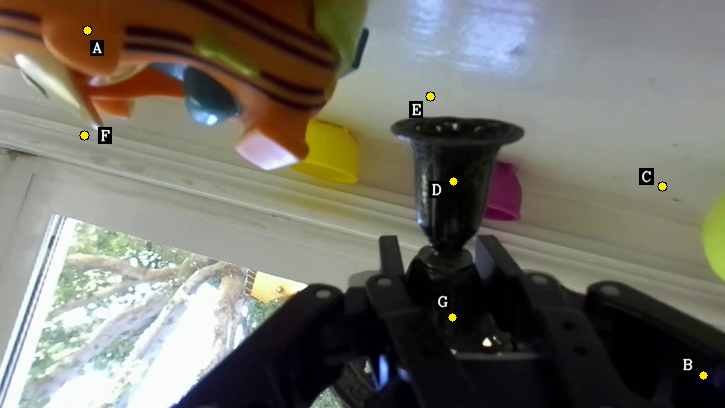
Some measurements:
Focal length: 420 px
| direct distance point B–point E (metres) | 0.163 |
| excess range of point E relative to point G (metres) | 0.069 |
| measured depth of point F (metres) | 0.357 |
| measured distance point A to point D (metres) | 0.109 |
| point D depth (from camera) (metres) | 0.143 |
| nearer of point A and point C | point A |
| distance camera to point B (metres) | 0.094 |
